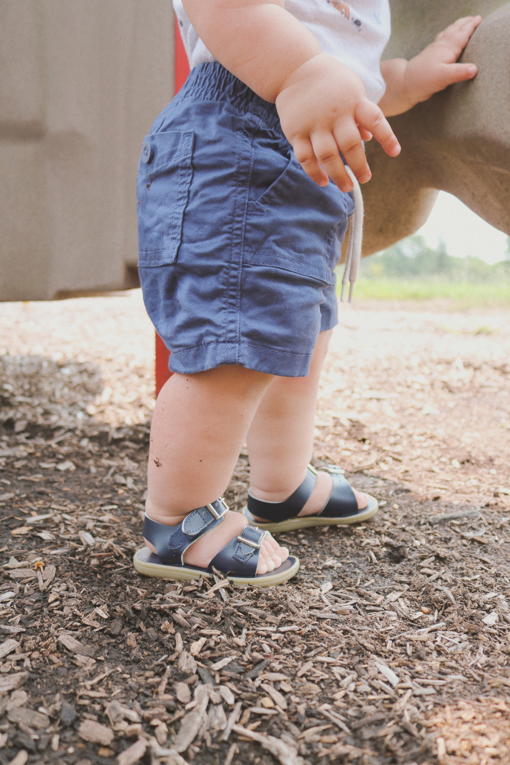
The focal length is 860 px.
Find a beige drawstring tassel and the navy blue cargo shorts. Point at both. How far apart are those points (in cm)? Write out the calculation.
Beige drawstring tassel: at (354, 238), depth ≈ 67.1 cm
Navy blue cargo shorts: at (233, 233), depth ≈ 63.7 cm
Difference in the image plane ≈ 9.4 cm
Depth difference = 67.1 - 63.7 = 3.4 cm
Straight-line distance = sqrt(difference in the image plane^2 + depth difference^2) = sqrt(9.4^2 + 3.4^2) = 10.0 cm
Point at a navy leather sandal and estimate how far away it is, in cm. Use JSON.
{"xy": [223, 561], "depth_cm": 70.5}
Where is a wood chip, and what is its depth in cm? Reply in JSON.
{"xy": [192, 720], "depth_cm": 55.4}
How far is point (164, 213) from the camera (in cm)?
66.1
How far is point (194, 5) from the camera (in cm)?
61.0
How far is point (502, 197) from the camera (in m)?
0.777
